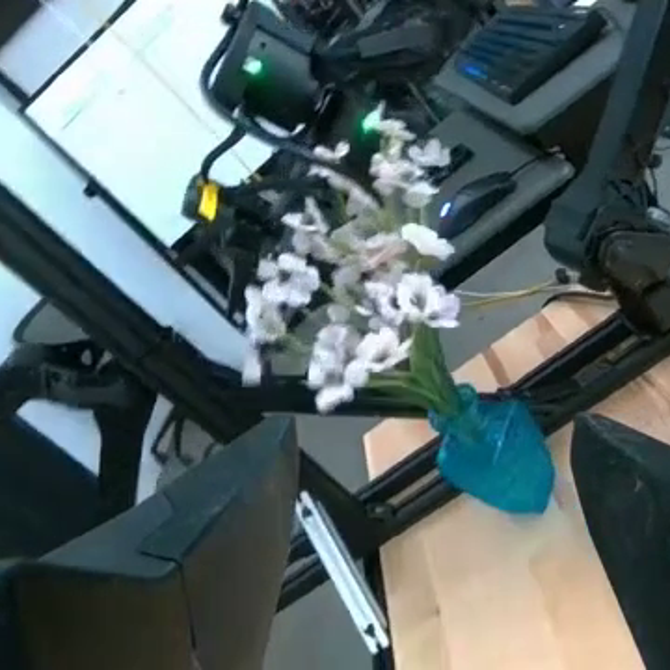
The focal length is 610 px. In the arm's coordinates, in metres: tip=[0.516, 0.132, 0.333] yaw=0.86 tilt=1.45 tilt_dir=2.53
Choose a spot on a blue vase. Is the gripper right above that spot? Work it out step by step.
Blue vase: pixel (495, 456)
Where the gripper would land: below the image
Offset right in the image: about -0.100 m
Offset up in the image: about 0.288 m
Image right, in the arm's axes = (cos(yaw), sin(yaw)) = (cos(0.86), sin(0.86)) = (0.652, 0.758)
Image up, in the arm's axes = (-sin(yaw), cos(yaw)) = (-0.758, 0.652)
Move = offset right * image right + offset up * image up = -0.100 * (0.652, 0.758) + 0.288 * (-0.758, 0.652) = (-0.284, 0.112) m
Goal = tip + move = (0.516, 0.132) + (-0.284, 0.112) = (0.232, 0.244) m
Length of the move = sqrt((-0.284)^2 + 0.112^2) = 0.305 m
Lined up (within 0.02 m)? 0.305 >= 0.02, so no
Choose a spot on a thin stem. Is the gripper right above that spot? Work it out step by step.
Thin stem: pixel (432, 371)
Where the gripper would land: below the image
Offset right in the image: about -0.081 m
Offset up in the image: about 0.256 m
Image right, in the arm's axes = (cos(yaw), sin(yaw)) = (cos(0.86), sin(0.86)) = (0.652, 0.758)
Image up, in the arm's axes = (-sin(yaw), cos(yaw)) = (-0.758, 0.652)
Move = offset right * image right + offset up * image up = -0.081 * (0.652, 0.758) + 0.256 * (-0.758, 0.652) = (-0.247, 0.106) m
Goal = tip + move = (0.516, 0.132) + (-0.247, 0.106) = (0.269, 0.238) m
Length of the move = sqrt((-0.247)^2 + 0.106^2) = 0.269 m
Lined up (within 0.02 m)? 0.269 >= 0.02, so no
